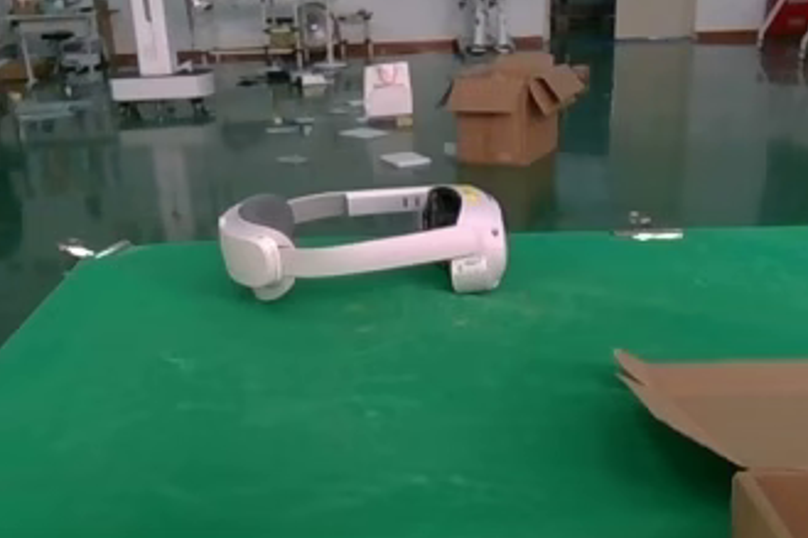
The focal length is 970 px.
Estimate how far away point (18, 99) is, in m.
5.767
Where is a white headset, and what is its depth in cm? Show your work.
Location: (465, 224)
Opposite edges: (222, 247), (504, 237)
Span in the image = √((504 − 222)² + (247 − 237)²) = 282 px
Physical span ≈ 25.5 cm
Distance from the camera = focal length × physical span ÷ span in the image = 970 × 25.5 ÷ 282 = 87.7 cm
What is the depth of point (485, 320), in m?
0.836
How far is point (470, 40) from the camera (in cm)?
658.7
